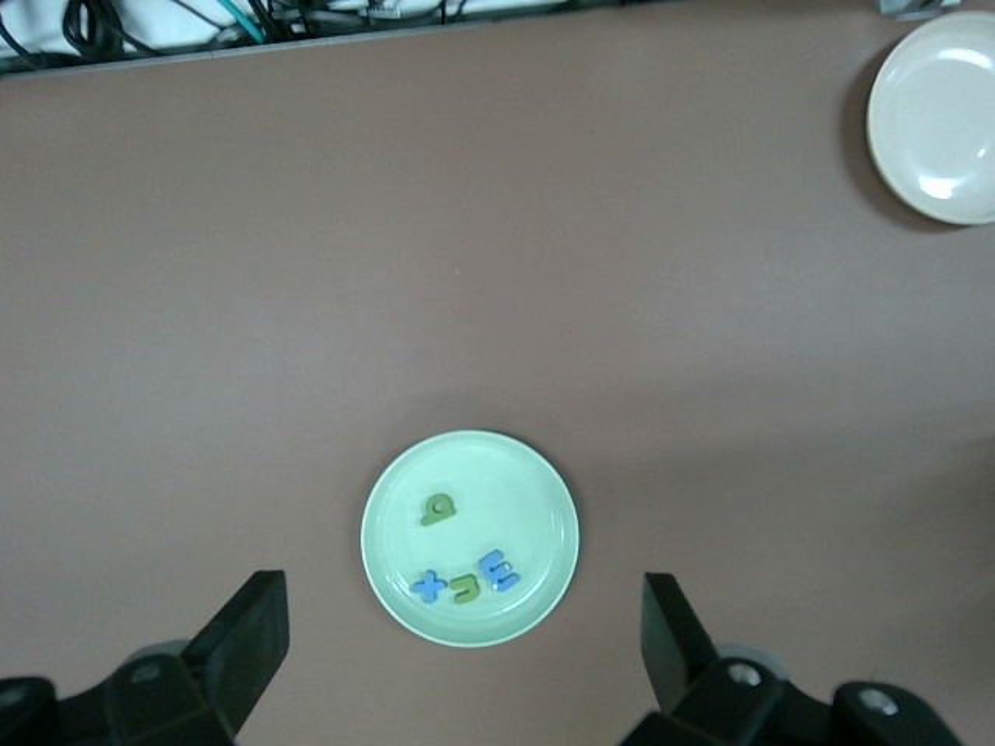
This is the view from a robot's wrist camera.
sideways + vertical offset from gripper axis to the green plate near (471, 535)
left: 2.0 cm; down: 12.2 cm

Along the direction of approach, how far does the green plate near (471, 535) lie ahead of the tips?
40.2 cm

